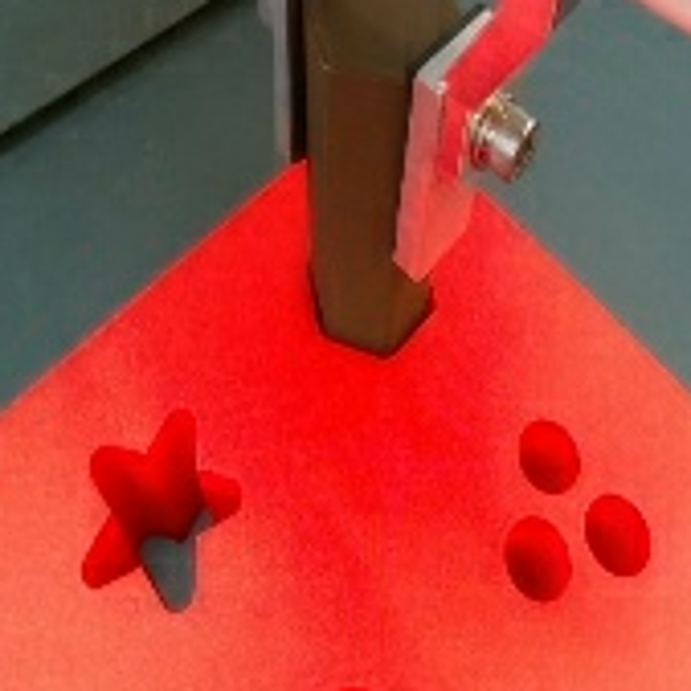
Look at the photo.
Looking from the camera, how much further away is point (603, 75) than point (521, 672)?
approx. 14.9cm
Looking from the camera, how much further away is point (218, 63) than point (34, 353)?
approx. 6.4cm
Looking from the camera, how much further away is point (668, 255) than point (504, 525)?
approx. 9.5cm
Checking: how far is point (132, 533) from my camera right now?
approx. 18.3cm
